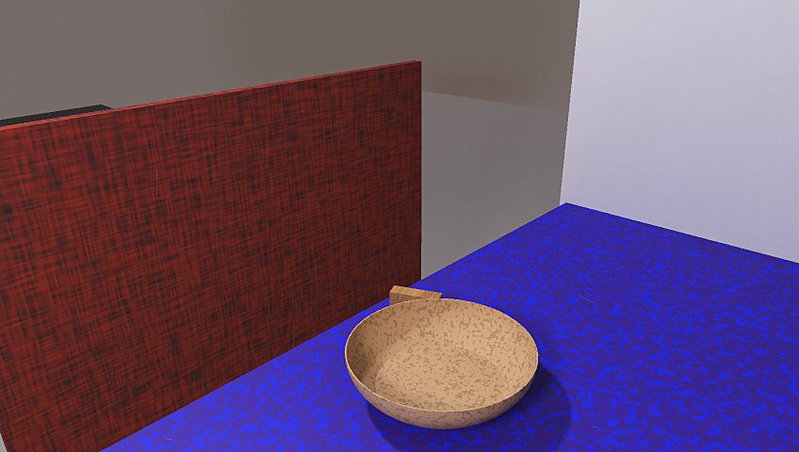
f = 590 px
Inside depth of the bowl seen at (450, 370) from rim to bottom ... 4.0cm
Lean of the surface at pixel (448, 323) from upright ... 37°
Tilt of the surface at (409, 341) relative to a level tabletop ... 40°
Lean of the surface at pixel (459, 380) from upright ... 90°
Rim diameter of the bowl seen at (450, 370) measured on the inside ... 17.5cm
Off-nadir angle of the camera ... 67°
